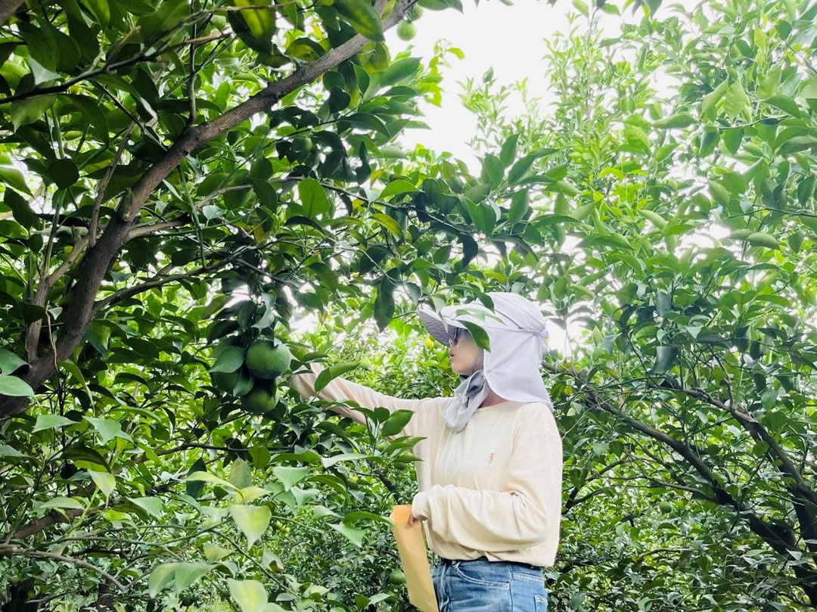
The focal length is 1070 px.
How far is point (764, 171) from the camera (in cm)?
272.6
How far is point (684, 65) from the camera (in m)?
3.453
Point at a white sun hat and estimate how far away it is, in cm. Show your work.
Position in the image: (502, 352)
Edge pixels: (486, 293), (506, 398)
Span in the image = √((506 − 486)² + (398 − 293)²) = 107 px
Actual span ≈ 28.8 cm
Depth = focal length × actual span ÷ span in the image = 1070 × 28.8 ÷ 107 = 288.0 cm
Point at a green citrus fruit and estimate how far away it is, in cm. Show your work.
Position in the image: (267, 358)
Edge pixels: (244, 359), (292, 358)
Span in the image = √((292 − 244)² + (359 − 358)²) = 48 px
Actual span ≈ 10.4 cm
Depth = focal length × actual span ÷ span in the image = 1070 × 10.4 ÷ 48 = 231.8 cm
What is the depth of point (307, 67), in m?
2.118
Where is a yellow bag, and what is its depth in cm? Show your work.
Position in the image: (414, 559)
Edge pixels: (399, 505), (427, 611)
Span in the image = √((427 − 399)² + (611 − 505)²) = 110 px
Actual span ≈ 27.5 cm
Depth = focal length × actual span ÷ span in the image = 1070 × 27.5 ÷ 110 = 267.5 cm
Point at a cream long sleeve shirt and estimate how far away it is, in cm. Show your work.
Position in the image: (476, 473)
Edge pixels: (312, 365), (557, 529)
Span in the image = √((557 − 312)² + (529 − 365)²) = 295 px
Actual span ≈ 76.4 cm
Depth = focal length × actual span ÷ span in the image = 1070 × 76.4 ÷ 295 = 277.1 cm
